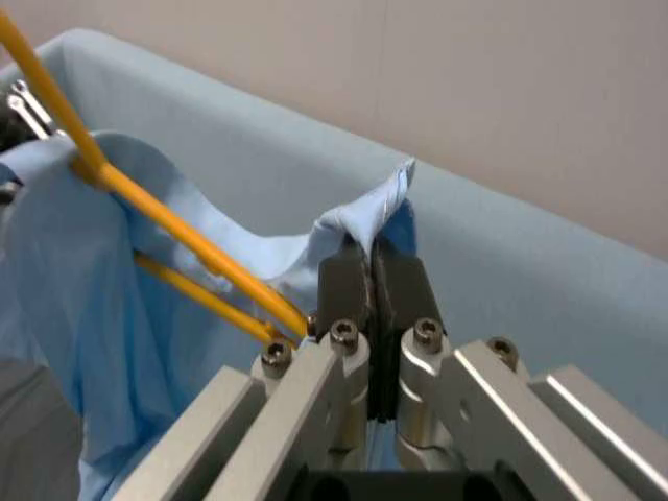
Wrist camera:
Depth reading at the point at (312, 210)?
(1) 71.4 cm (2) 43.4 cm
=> (1) 71.4 cm
